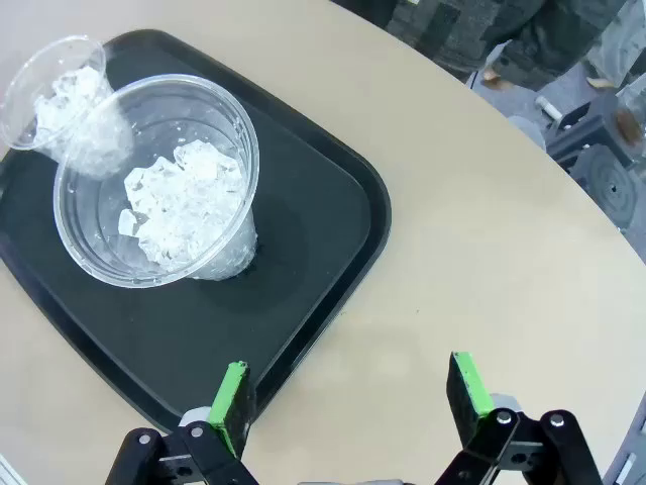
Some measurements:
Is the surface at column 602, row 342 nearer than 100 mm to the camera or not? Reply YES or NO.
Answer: NO.
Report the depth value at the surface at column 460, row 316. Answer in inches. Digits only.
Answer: 10.3
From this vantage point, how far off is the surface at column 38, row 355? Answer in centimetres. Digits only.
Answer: 26.2
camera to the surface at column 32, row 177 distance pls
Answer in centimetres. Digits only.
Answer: 29.2
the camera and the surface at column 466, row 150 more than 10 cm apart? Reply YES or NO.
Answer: YES.
